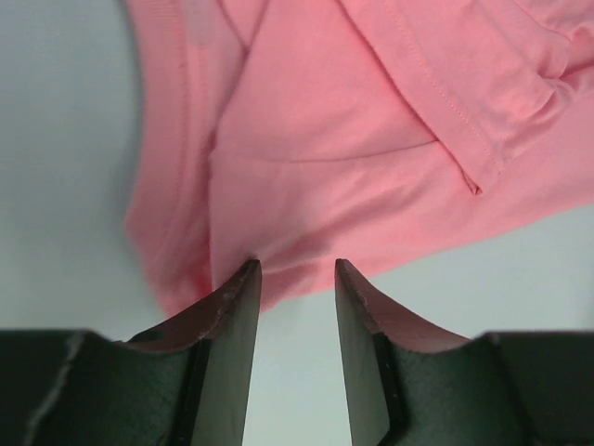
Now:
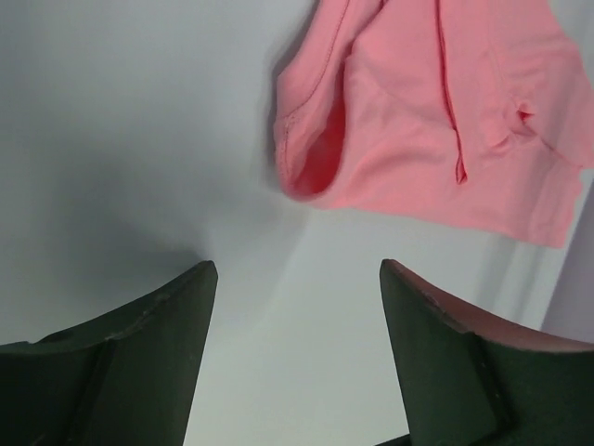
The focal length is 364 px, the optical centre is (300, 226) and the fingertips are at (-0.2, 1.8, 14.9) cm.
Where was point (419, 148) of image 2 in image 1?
[367, 202]
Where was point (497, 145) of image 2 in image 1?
[536, 114]
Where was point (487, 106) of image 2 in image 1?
[499, 73]
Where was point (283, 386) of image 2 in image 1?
out of view
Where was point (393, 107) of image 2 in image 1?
[302, 179]
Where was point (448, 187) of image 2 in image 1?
[456, 208]
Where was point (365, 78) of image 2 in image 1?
[242, 168]
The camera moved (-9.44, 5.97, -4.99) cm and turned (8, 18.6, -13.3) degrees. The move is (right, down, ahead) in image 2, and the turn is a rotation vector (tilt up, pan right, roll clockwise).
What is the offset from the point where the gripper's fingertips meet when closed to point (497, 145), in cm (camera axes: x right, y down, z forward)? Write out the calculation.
In image 1: (536, 114)
Lens distortion: small
With the camera's turn undone = (536, 114) rotated by (-8, -18.6, 13.3) degrees = (401, 214)
Shift in x = 401 - 497 = -96 px
Pixels from centre = 401 - 300 = 101 px
Depth = (focal length * move right - pixels from centre * move ahead) / shift = (364 * (-9.44) - 101 * (-4.99)) / (-96) = (-3436.16 - (-503.99)) / (-96) = -2932.17 / (-96) = 30.5 cm
Right of the camera = (x - centre x) * depth / focal length = (497 - 300) * 30.5 / 364 = 16.5 cm
Down from the camera = (y - centre y) * depth / focal length = (145 - 226) * 30.5 / 364 = -6.8 cm
From the fingertips = (right, down, depth) - fingertips = (16.5, -6.8, 30.5) - (-0.2, 1.8, 14.9) = (16.7, -8.6, 15.6) cm
Is that point where the fingertips would close? no
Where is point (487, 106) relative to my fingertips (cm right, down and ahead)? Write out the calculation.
In image 1: (499, 73)
Lens distortion: small
With the camera's turn undone = (499, 73) rotated by (-8, -18.6, 13.3) degrees = (380, 173)
Shift in x = 380 - 487 = -107 px
Pixels from centre = 380 - 300 = 80 px
Depth = (focal length * move right - pixels from centre * move ahead) / shift = (364 * (-9.44) - 80 * (-4.99)) / (-107) = (-3436.16 - (-399.2)) / (-107) = -3036.96 / (-107) = 28.4 cm
Right of the camera ~ 14.8 cm
Down from the camera ~ -9.4 cm
From the fingertips = (right, down, depth) - fingertips = (14.8, -9.4, 28.4) - (-0.2, 1.8, 14.9) = (15.0, -11.2, 13.5) cm
Is that point where the fingertips would close? no
